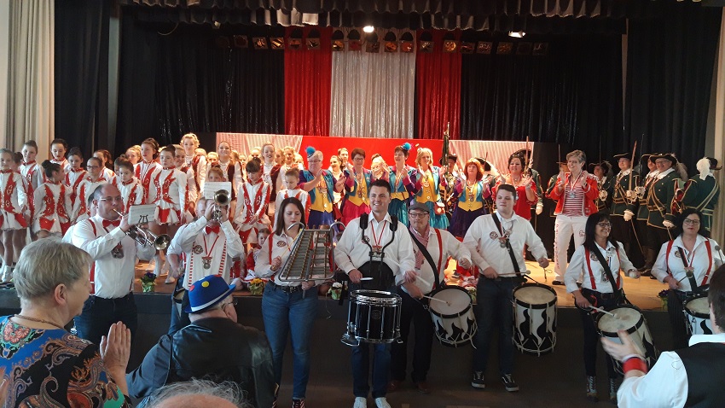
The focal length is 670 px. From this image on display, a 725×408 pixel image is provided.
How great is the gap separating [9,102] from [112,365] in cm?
849

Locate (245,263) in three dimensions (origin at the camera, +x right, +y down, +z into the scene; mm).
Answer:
(-1289, 652, 7352)

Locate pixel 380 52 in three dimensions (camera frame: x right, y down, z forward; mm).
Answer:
(388, -3201, 14141)

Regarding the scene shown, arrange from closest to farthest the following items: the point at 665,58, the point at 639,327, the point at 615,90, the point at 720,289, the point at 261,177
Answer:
the point at 720,289
the point at 639,327
the point at 261,177
the point at 665,58
the point at 615,90

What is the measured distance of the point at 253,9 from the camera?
984cm

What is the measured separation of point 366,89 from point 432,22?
4.06 m

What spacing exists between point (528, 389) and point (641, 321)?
52.3 inches

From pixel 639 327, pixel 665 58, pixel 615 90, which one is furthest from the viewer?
pixel 615 90

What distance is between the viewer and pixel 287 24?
1048cm

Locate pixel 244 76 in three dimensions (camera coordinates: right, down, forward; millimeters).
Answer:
(-2538, -2739, 14367)

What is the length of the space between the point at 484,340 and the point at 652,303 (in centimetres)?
232

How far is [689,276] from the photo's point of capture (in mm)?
5750

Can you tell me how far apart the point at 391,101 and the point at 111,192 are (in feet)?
32.8

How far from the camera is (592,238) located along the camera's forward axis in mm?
5676

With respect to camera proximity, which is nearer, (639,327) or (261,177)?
(639,327)

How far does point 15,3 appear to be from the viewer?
31.2 ft

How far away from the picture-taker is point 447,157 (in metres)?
9.09

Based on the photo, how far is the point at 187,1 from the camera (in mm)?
9430

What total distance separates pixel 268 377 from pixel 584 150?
11.2 m

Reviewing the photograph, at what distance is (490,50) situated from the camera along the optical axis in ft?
45.7

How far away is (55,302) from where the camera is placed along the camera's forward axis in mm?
2340

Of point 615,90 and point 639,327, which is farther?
point 615,90

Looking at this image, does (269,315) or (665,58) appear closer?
(269,315)
